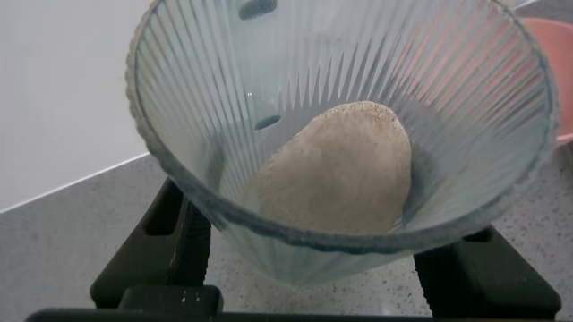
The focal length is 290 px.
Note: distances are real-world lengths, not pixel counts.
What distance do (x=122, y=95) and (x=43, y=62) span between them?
3.29 inches

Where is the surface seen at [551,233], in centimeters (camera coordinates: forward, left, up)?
(25.3, -23.9, -6.5)

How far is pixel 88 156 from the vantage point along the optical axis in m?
0.441

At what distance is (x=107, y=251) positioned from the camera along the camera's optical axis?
388 millimetres

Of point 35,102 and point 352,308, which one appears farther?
point 35,102

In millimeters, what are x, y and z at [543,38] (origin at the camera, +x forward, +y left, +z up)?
(273, -250, 116)

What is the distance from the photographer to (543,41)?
0.898 feet

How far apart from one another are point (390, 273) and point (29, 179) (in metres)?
0.538

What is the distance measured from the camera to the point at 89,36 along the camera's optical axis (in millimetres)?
308

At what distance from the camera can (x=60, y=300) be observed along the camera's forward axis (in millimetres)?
372

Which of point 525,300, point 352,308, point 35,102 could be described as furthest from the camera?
point 35,102

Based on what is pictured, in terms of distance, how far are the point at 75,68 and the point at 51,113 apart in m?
0.084

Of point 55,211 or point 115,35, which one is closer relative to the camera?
point 115,35

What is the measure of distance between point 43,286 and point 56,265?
29mm

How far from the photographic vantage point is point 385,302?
0.265 metres

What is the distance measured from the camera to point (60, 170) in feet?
1.484

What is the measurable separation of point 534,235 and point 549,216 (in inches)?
0.96

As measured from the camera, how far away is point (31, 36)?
0.974 feet

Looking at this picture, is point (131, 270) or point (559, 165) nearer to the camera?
point (131, 270)

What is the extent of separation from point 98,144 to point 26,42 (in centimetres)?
16.2

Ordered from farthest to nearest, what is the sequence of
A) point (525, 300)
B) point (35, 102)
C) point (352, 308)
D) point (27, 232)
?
1. point (27, 232)
2. point (35, 102)
3. point (352, 308)
4. point (525, 300)

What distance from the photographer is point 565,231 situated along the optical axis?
251 mm

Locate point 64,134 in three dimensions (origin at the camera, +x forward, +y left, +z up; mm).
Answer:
(400, 303, 35)
